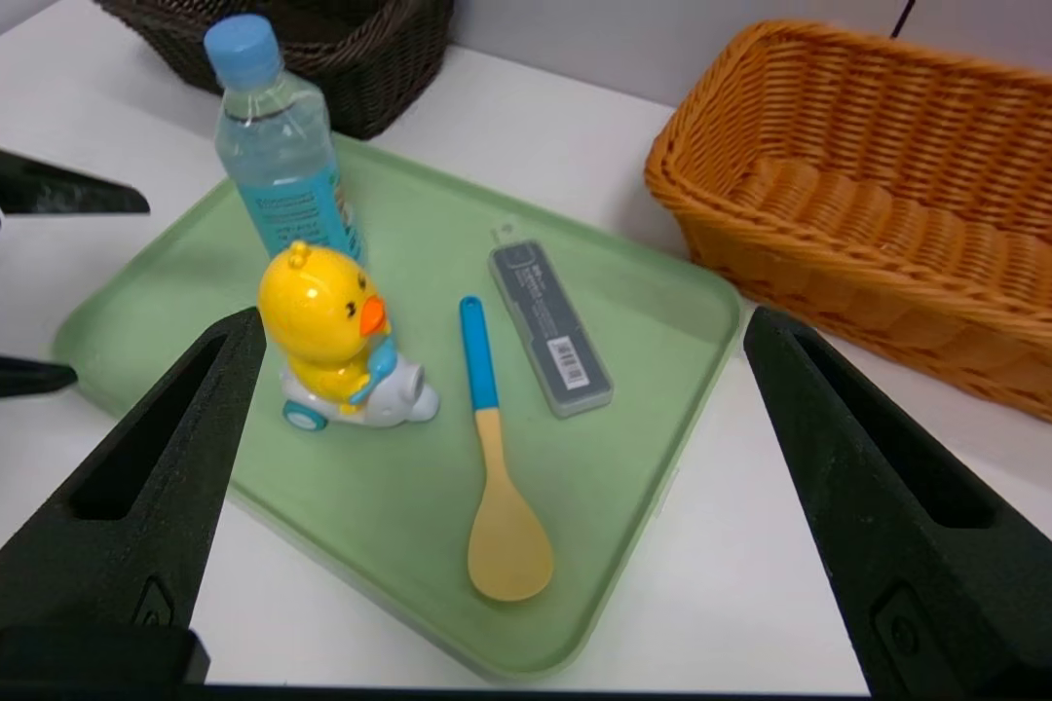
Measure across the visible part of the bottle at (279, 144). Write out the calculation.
Real size ~ 5.8 cm
Opposite edges: (221, 161), (329, 131)
Size in pixels = sqrt((329 - 221)**2 + (161 - 131)**2) = 112 px
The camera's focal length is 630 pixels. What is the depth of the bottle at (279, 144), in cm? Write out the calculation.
Depth = focal length * real size / size in pixels = 630 * 5.8 / 112 = 32.6 cm
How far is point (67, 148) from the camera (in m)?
0.553
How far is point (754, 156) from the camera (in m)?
0.444
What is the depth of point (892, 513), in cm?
7.5
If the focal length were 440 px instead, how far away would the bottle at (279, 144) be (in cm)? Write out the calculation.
Depth = focal length * real size / size in pixels = 440 * 5.8 / 112 = 22.8 cm
